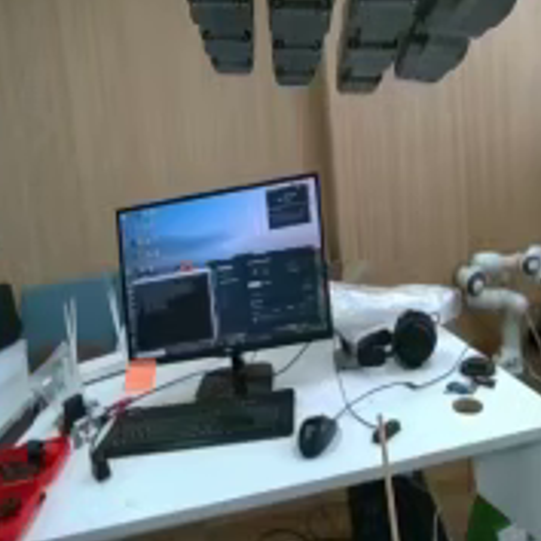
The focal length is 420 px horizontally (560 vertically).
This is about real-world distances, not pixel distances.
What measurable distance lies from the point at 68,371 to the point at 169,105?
67.81 inches

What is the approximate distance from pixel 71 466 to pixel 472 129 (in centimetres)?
264.1

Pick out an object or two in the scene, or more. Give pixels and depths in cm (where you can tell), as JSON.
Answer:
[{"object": "monitor", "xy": [230, 276], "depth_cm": 109.0}, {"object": "white desk", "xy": [374, 453]}]

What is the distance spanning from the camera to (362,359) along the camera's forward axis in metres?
1.089

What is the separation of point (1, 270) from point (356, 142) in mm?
2298

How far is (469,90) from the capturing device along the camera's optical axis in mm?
2615

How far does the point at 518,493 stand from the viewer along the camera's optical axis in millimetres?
784

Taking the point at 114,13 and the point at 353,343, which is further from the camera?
the point at 114,13

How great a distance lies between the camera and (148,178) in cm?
263.2

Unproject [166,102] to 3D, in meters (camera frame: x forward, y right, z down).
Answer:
(2.590, -0.646, -0.788)

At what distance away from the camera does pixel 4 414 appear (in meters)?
1.178

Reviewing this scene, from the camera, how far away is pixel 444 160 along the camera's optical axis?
253.5 centimetres

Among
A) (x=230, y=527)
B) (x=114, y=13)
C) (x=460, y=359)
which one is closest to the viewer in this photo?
(x=460, y=359)

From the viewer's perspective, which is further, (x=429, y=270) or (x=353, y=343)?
(x=429, y=270)

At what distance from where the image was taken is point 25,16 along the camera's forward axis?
2.518 metres

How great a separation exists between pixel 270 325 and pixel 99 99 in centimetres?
204.7

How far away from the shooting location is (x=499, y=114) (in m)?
2.651

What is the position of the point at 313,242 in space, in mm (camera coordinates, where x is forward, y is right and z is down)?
(1064, 109, -53)
